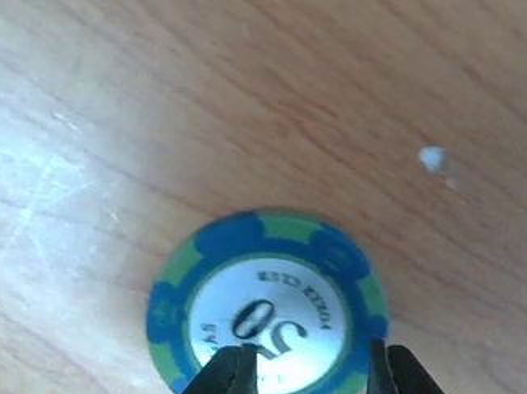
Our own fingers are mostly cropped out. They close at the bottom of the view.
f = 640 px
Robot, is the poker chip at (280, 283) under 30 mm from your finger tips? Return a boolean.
True

